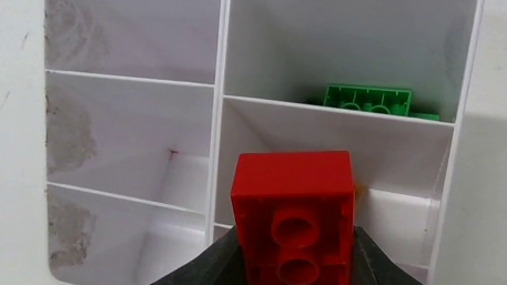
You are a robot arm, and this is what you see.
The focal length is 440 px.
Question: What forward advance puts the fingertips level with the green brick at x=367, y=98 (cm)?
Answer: 11

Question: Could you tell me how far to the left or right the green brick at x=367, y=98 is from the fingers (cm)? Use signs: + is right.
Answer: 3

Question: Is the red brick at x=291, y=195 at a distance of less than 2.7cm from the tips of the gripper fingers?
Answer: No

